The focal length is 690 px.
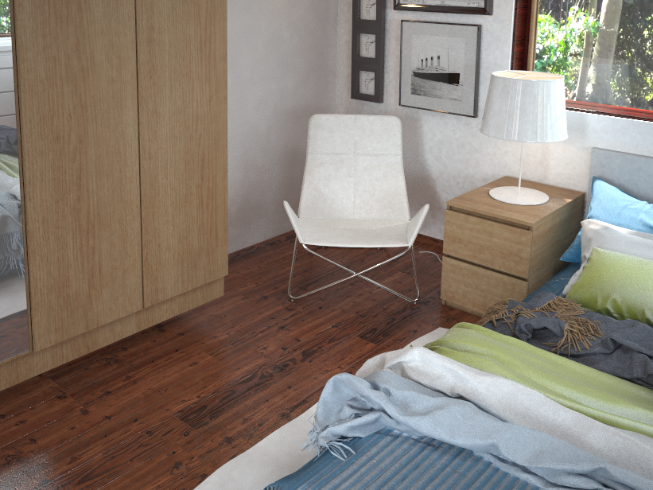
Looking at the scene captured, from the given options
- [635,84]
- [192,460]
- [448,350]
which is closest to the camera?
[448,350]

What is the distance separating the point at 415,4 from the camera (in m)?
3.72

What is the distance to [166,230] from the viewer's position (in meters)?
2.82

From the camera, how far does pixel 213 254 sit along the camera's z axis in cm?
305

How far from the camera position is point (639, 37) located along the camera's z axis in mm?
3175

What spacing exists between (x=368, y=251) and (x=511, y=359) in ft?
6.18

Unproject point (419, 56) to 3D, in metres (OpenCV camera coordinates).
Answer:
(0.53, -1.05, 3.79)

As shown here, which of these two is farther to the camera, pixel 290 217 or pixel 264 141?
pixel 264 141

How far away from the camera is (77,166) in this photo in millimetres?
2437

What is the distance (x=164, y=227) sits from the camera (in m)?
2.81

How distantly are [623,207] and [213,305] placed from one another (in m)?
1.92

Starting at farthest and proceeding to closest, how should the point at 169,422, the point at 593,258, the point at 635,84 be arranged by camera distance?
the point at 635,84
the point at 593,258
the point at 169,422

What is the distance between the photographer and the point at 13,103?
2210 mm

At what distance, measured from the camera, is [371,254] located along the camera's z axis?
3.99 meters

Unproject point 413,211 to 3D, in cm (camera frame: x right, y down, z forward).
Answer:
(52, -20, 417)

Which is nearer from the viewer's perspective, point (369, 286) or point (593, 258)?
point (593, 258)

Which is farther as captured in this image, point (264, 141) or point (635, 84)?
point (264, 141)

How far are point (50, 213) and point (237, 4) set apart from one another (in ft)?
5.43

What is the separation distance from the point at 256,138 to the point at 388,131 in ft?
2.47

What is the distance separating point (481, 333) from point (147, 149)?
1380 millimetres

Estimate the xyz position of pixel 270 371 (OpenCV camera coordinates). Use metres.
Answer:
(-0.22, 0.48, 2.88)

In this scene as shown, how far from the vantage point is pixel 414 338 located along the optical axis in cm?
314

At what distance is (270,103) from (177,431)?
197 centimetres
